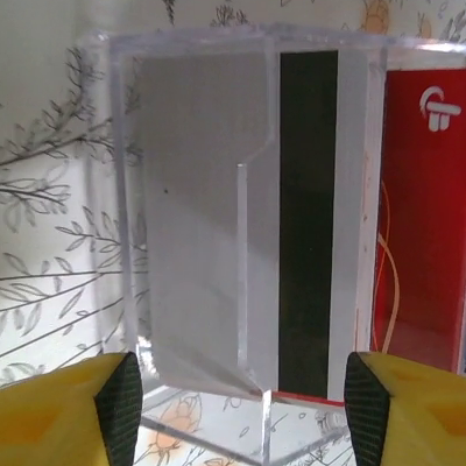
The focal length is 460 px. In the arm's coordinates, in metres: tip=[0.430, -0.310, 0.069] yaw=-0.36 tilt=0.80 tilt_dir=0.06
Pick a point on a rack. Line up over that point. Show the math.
Rack: pixel (196, 218)
Spot straight below the gripper: (125, 310)
Offset right in the image ≈ 0.010 m
Offset up in the image ≈ 0.027 m
Image right, in the arm's axes = (cos(yaw), sin(yaw)) = (cos(-0.36), sin(-0.36)) = (0.936, -0.352)
Image up, in the arm's axes = (-sin(yaw), cos(yaw)) = (0.352, 0.936)
Move = offset right * image right + offset up * image up = 0.010 * (0.936, -0.352) + 0.027 * (0.352, 0.936) = (0.019, 0.022) m
Target = tip + move = (0.430, -0.310) + (0.019, 0.022) = (0.449, -0.288) m
Length of the move = sqrt(0.019^2 + 0.022^2) = 0.029 m
Lined up before the move (within 0.02 m)? 0.029 >= 0.02, so no
